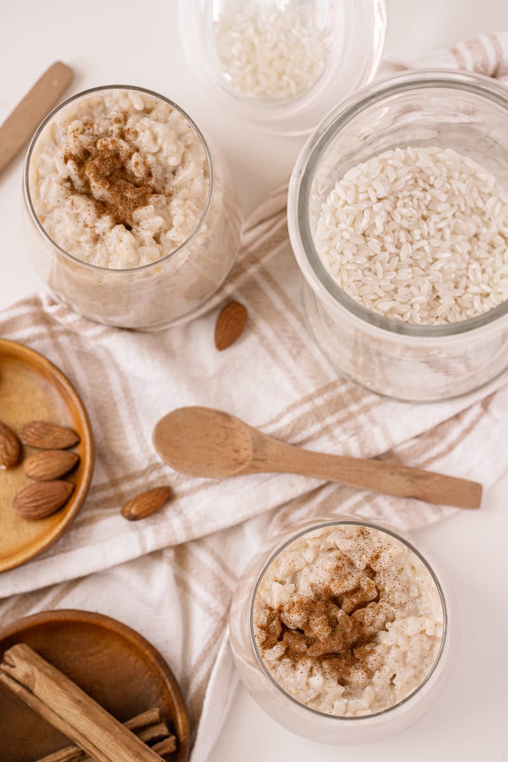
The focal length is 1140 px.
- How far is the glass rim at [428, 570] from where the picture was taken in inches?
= 17.3
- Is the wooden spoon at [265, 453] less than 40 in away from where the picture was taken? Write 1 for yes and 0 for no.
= 1
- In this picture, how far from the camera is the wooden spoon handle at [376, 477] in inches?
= 19.1
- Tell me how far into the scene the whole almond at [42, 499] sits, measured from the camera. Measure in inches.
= 19.1
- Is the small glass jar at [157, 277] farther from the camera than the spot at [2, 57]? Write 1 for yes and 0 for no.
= 0
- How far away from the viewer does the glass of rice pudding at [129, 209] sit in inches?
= 17.4
